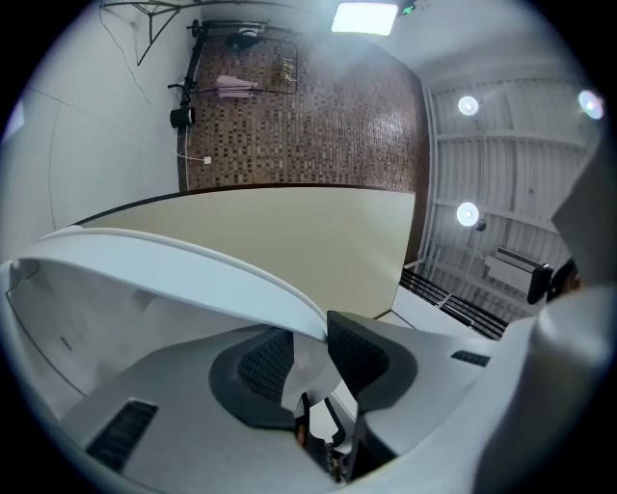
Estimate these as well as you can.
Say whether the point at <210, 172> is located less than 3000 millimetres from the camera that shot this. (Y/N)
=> Y.
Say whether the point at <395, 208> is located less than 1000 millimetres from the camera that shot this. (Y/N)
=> Y.
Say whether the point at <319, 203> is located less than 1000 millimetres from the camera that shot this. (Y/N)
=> Y.
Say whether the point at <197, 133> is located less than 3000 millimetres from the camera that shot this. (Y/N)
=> Y.
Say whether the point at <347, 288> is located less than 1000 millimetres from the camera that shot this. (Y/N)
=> Y.
